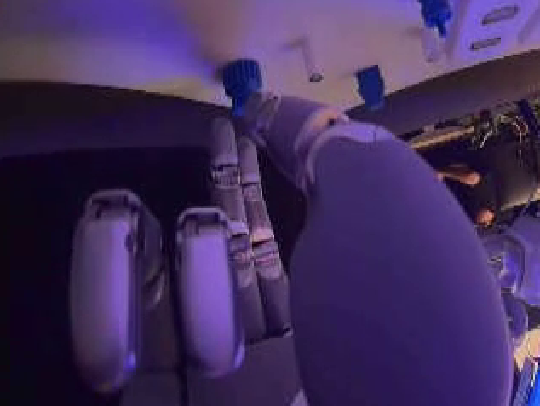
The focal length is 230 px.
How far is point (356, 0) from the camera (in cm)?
8.9
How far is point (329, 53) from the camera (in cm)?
13.1
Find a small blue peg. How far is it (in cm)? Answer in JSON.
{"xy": [242, 75], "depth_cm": 11.3}
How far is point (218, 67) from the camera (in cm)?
11.2
